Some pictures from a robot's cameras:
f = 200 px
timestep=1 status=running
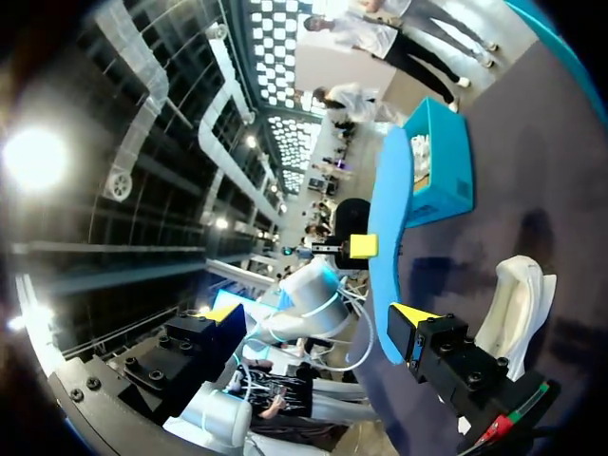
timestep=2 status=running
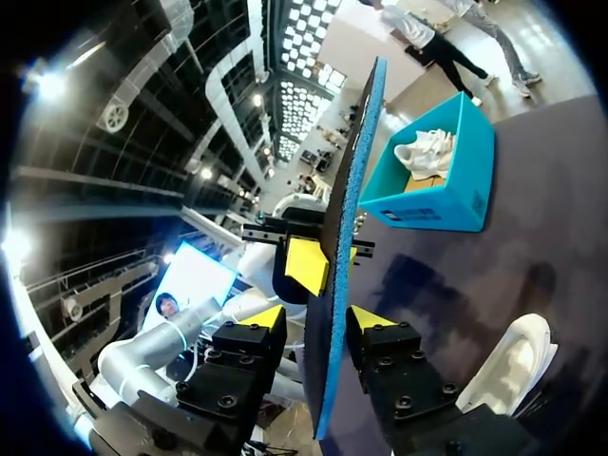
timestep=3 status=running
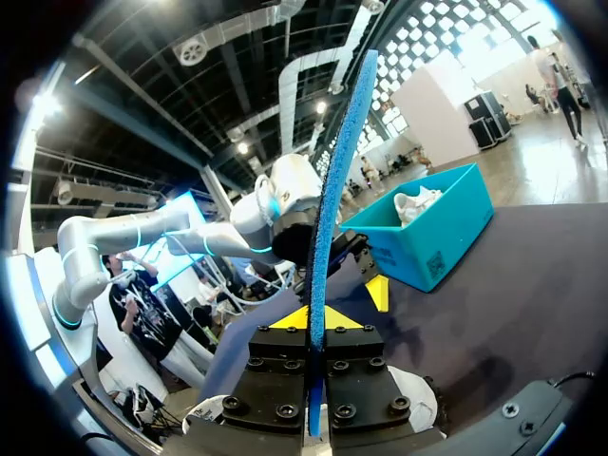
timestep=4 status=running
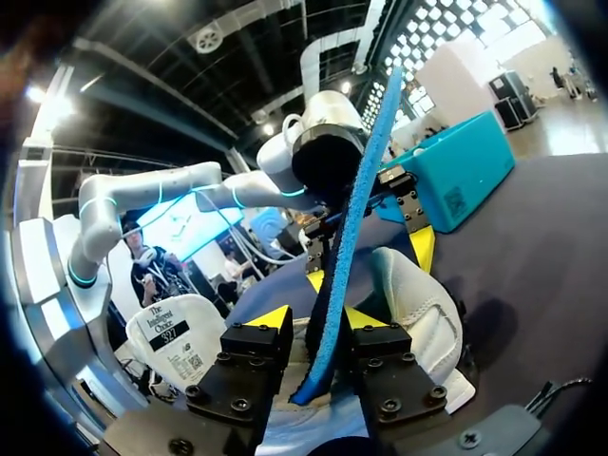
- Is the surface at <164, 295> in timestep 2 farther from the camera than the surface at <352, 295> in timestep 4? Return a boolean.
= True
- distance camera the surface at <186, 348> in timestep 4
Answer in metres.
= 0.11
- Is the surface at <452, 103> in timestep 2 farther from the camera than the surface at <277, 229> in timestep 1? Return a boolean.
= False
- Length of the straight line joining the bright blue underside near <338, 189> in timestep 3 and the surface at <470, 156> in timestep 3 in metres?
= 5.88
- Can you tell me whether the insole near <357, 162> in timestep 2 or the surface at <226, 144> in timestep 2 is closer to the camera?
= insole near <357, 162> in timestep 2
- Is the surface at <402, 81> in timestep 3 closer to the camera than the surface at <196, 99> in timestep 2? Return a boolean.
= False
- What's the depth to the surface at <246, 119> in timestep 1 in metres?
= 6.01
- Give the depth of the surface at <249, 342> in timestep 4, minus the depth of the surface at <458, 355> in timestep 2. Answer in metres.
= -0.14
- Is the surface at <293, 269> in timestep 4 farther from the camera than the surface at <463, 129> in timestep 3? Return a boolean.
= False
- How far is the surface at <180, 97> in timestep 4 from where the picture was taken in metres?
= 3.34
